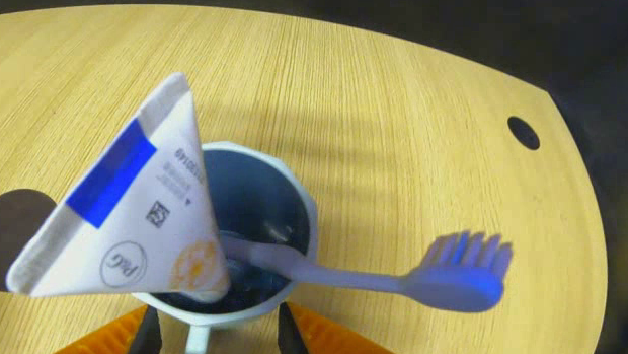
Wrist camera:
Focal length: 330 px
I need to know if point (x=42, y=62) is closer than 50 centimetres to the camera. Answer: yes
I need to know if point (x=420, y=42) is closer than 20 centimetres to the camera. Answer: no
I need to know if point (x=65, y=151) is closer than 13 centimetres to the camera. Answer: no
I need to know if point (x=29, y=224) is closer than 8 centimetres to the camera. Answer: no
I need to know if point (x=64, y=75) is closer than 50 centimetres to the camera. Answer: yes
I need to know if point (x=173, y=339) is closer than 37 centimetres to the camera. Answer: yes
